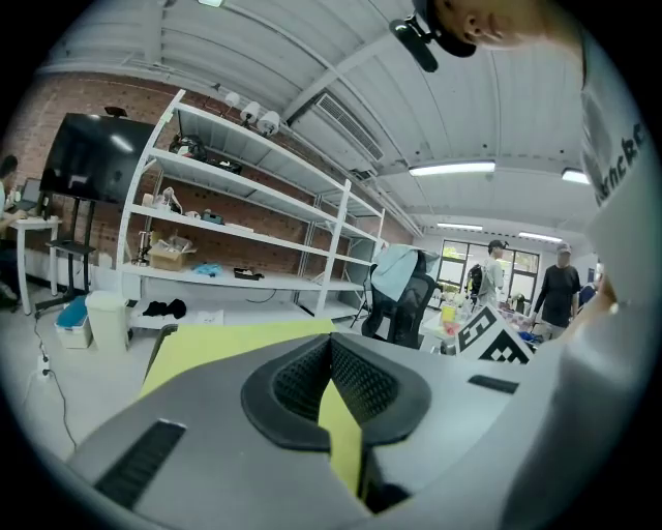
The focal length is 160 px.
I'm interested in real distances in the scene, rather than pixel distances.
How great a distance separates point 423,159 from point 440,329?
105.06 inches

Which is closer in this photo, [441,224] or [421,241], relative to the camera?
[441,224]

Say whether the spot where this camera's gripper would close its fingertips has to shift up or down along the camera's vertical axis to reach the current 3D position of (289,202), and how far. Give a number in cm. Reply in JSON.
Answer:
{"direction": "up", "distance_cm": 59.2}

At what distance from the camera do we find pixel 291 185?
6.664ft

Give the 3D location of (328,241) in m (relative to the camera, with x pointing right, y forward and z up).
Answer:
(0.018, 2.635, 0.292)

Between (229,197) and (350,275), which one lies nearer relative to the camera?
(229,197)

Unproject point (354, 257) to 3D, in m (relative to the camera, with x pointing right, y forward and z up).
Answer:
(0.506, 2.895, 0.030)

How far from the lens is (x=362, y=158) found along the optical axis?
2.12 meters

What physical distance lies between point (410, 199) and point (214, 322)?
14.509 ft

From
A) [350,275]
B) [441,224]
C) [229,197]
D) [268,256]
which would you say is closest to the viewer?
[229,197]

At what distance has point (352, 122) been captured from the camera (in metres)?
1.54

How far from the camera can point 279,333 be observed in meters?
0.50

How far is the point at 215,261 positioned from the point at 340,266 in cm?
208.8

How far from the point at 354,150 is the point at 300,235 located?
147.8cm

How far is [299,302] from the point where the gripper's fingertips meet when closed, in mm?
2358

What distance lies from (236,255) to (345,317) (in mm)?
1983

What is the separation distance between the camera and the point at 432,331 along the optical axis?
583mm

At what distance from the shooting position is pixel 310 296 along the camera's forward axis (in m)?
2.52

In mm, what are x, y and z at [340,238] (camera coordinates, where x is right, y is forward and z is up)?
(248, 2838, 373)

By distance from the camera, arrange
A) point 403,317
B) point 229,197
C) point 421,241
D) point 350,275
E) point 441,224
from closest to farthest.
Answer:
1. point 403,317
2. point 229,197
3. point 350,275
4. point 441,224
5. point 421,241

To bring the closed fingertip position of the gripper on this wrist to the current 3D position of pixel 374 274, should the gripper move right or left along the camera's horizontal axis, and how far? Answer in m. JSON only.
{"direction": "right", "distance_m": 0.306}

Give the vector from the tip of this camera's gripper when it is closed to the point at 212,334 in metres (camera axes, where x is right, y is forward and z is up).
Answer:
(-0.362, 0.278, -0.182)

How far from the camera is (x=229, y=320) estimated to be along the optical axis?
4.165ft

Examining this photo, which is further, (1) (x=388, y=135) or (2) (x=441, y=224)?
(2) (x=441, y=224)

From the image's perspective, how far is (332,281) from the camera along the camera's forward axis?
2.53 m

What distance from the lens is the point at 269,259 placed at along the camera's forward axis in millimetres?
2026

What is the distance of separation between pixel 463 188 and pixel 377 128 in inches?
82.83
